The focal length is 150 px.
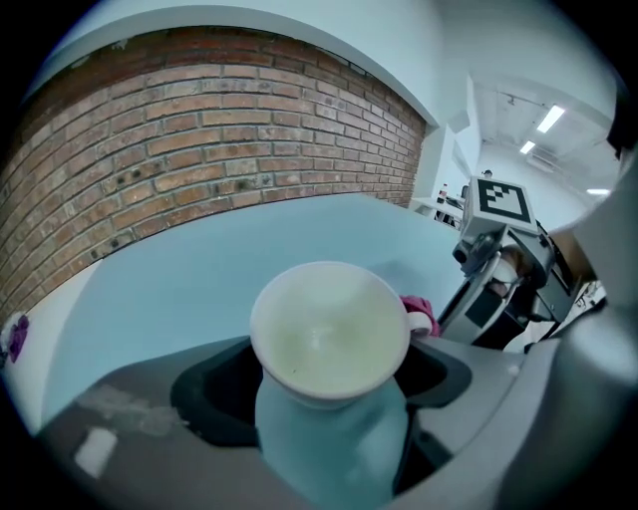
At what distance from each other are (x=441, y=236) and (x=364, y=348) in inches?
18.64

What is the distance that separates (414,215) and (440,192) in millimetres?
711

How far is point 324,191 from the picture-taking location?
69.0 centimetres

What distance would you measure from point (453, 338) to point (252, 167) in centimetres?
63.4

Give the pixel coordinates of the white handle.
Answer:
(424, 321)

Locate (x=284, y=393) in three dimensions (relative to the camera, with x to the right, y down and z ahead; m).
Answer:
(-0.033, 0.119, 0.104)

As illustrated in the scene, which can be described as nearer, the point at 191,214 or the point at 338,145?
the point at 191,214

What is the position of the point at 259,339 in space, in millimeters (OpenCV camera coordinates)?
(-37, 48, 80)

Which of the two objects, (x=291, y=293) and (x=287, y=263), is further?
(x=287, y=263)

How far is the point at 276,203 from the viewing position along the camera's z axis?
54.4 cm

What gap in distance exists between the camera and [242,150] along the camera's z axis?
40.5 centimetres

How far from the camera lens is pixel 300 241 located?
320mm

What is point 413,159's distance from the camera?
100.9cm

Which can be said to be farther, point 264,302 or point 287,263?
point 287,263

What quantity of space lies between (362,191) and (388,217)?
0.45 m

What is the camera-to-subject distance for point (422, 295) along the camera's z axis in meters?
0.20

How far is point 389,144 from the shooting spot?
30.65 inches

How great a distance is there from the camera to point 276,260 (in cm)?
26.2

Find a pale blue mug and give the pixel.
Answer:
[330, 387]
